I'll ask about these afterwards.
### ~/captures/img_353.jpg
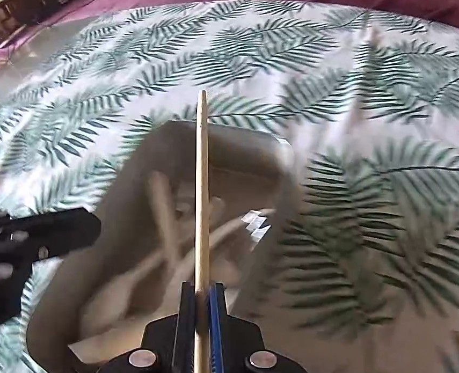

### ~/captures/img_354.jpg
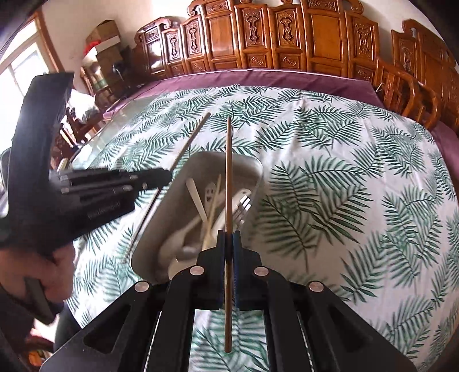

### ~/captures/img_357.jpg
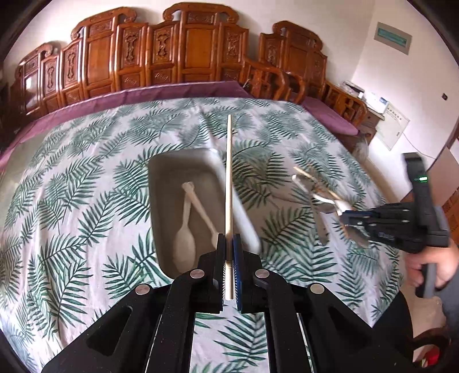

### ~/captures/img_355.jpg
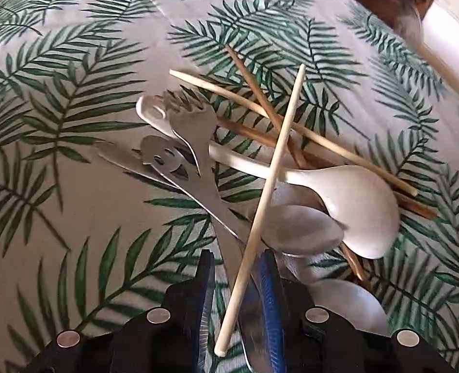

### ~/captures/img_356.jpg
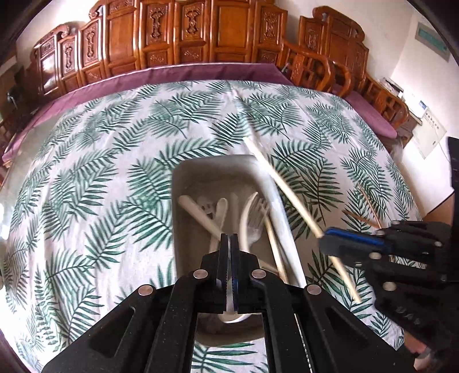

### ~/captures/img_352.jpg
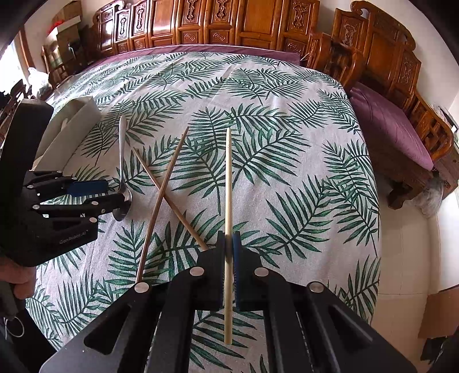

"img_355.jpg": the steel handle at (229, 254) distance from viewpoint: 14.2 cm
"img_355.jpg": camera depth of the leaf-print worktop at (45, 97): 17.3 cm
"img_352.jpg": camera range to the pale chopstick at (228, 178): 15.5 cm
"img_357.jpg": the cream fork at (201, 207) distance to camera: 27.4 cm
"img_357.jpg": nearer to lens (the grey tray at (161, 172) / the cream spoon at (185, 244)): the cream spoon
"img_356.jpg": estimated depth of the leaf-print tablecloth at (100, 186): 23.7 cm
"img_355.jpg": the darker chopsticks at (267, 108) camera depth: 18.1 cm
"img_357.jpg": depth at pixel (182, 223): 26.2 cm
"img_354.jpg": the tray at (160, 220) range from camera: 23.5 cm
